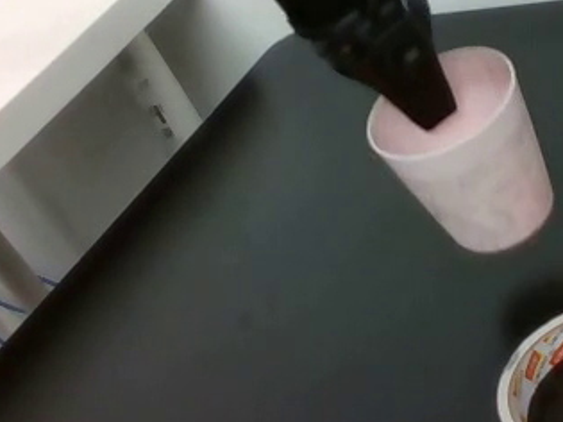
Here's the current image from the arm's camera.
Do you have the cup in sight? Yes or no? yes
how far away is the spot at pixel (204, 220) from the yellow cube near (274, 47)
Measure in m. not in view
